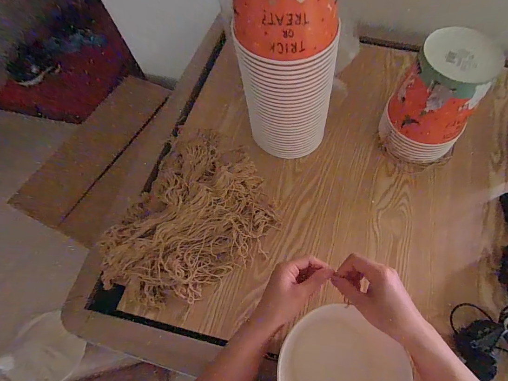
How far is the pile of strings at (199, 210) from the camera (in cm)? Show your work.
Opposite edges: (247, 157), (133, 303)
True size ≈ 35.2 cm
Apparent size = sqrt((247 - 133)^2 + (303 - 157)^2) = 185 px
Focal length ≈ 270 px
Distance = focal length * true size / apparent size = 270 * 35.2 / 185 = 51.4 cm
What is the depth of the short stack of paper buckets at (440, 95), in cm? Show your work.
Opposite edges: (479, 32), (397, 158)
True size ≈ 28.9 cm
Apparent size = sqrt((479 - 397)^2 + (158 - 32)^2) = 150 px
Distance = focal length * true size / apparent size = 270 * 28.9 / 150 = 52.0 cm
